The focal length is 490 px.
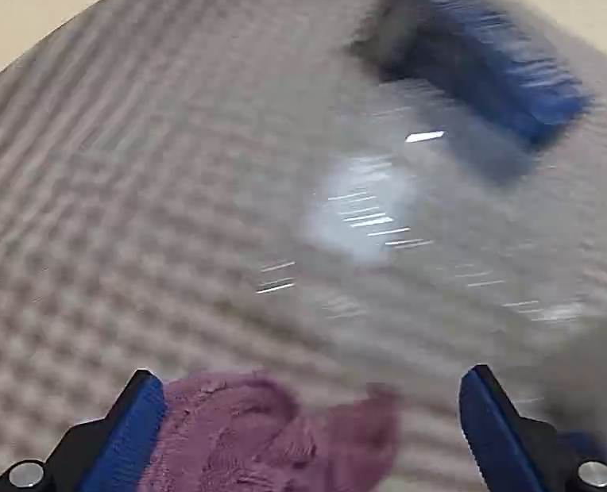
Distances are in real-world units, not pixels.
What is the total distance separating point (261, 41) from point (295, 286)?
158 mm

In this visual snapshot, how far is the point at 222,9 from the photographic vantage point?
0.906 feet

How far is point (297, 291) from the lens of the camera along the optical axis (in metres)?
0.205

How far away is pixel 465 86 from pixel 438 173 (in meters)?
0.052

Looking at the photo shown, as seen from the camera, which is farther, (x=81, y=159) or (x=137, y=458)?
(x=81, y=159)

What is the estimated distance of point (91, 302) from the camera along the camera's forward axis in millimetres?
181

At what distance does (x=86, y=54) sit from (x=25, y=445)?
0.189 metres

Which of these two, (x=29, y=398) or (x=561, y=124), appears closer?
(x=29, y=398)

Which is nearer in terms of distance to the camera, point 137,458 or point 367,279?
point 137,458

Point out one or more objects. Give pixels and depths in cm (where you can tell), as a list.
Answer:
- clear plastic container (380,227)
- checked blanket (38,274): 17.9 cm
- dark blue box (475,60): 23.1 cm

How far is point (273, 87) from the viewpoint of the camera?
261 mm

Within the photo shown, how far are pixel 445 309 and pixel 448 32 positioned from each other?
0.469ft

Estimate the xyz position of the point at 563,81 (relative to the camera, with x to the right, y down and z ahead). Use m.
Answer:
(0.150, -0.096, 0.248)

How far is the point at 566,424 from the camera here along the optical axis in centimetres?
18.3

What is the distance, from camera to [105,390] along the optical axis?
165 mm

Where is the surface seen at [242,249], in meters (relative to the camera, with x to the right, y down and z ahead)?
(-0.026, 0.001, 0.208)

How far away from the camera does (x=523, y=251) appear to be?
256 millimetres

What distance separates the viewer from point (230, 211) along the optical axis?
0.706ft
